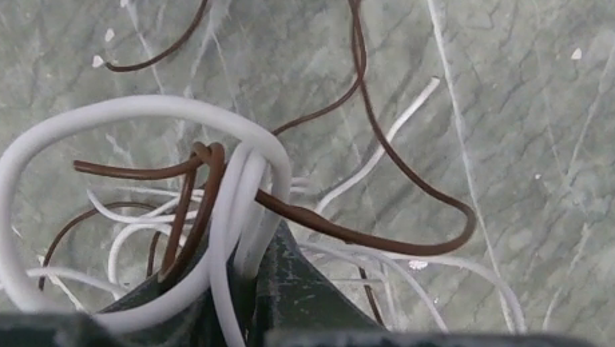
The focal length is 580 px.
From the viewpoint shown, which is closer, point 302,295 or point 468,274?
point 302,295

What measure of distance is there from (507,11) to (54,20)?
169 millimetres

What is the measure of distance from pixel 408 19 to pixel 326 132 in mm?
52

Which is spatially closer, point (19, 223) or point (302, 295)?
point (302, 295)

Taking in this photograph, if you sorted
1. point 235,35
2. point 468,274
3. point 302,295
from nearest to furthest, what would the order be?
point 302,295, point 235,35, point 468,274

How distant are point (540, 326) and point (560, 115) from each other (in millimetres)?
85

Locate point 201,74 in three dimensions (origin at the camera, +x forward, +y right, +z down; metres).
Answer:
(0.214, -0.040, -0.037)

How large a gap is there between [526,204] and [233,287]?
163 millimetres

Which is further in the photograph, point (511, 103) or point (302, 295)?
point (511, 103)

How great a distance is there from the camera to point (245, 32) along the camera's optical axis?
21.2 cm

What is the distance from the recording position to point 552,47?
0.22m

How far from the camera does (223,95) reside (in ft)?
0.71

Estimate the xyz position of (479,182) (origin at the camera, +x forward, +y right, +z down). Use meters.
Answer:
(0.226, 0.066, 0.003)

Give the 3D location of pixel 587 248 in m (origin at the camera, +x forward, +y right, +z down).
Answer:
(0.233, 0.110, 0.029)

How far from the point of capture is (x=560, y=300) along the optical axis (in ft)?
0.78

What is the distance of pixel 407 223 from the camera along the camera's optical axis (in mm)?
228

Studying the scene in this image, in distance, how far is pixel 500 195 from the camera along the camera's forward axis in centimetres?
22.7

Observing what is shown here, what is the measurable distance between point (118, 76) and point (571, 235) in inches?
7.30

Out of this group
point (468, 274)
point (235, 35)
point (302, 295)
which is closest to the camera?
point (302, 295)

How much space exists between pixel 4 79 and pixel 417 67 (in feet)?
0.51

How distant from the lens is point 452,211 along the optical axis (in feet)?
0.75

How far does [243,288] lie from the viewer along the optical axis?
0.10 meters

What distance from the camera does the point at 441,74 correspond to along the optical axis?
21.8 centimetres
